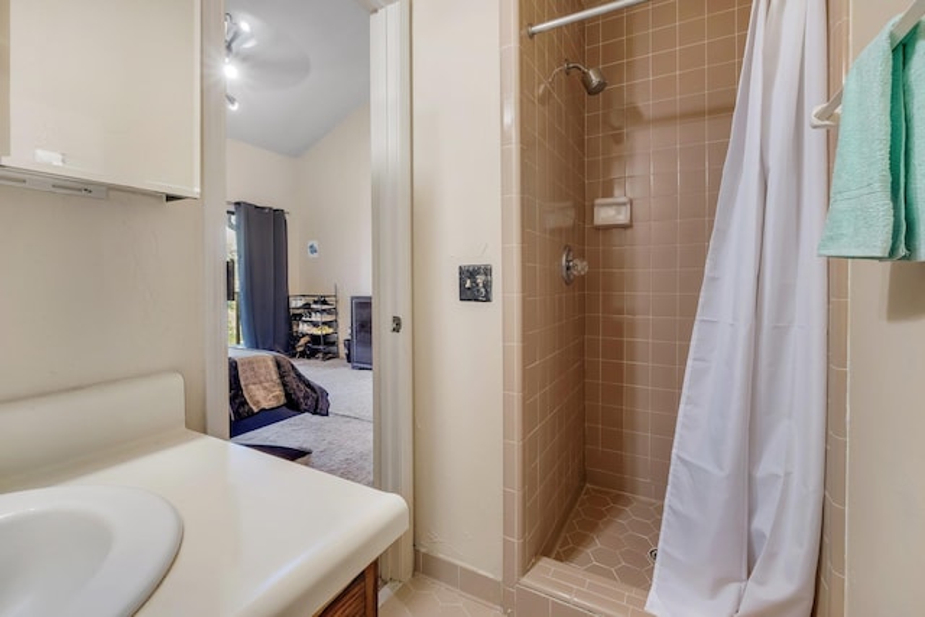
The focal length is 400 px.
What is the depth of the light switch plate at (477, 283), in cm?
129.3
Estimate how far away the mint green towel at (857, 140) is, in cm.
54.0
